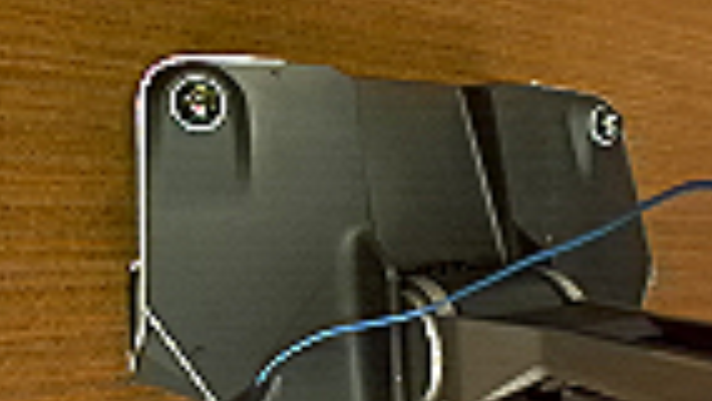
Checking: how far is the surface at (152, 82) from the surface at (12, 92)?
35.8 cm

How far away does the surface at (137, 17) sit from the point where this was shot?
63.9 cm

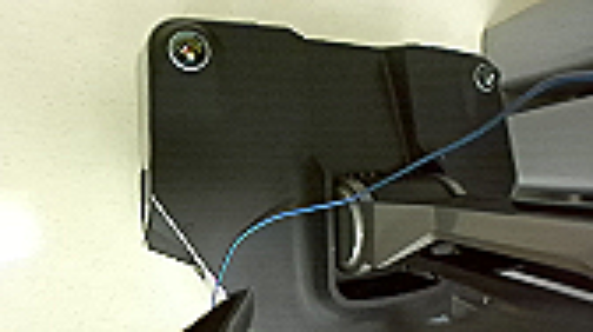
Checking: how far is the surface at (382, 68) from the surface at (450, 171)?
21.9 cm

How far away does the surface at (231, 174) sit from the point where this was shot?
42.3 cm

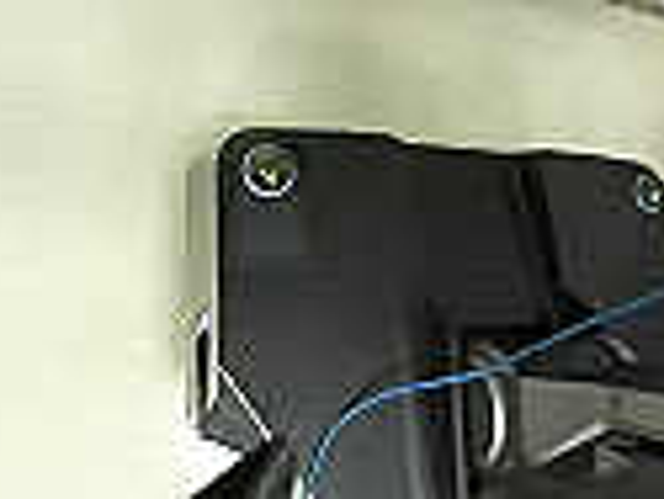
Checking: how far is the surface at (512, 130) from the surface at (167, 225)?
69.0 cm

How far away does the surface at (310, 34) sit from the point where this was shot?
85.7 cm

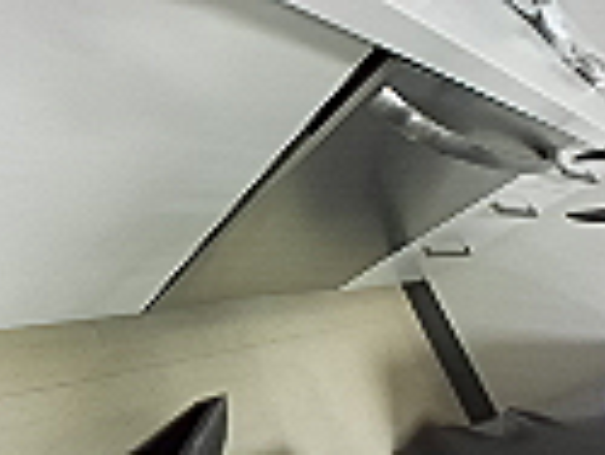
Checking: how far is the surface at (447, 413) from the surface at (573, 50)?
116.3 cm

How far away does the surface at (225, 317) sit from the point where this was shot?
118.6 cm

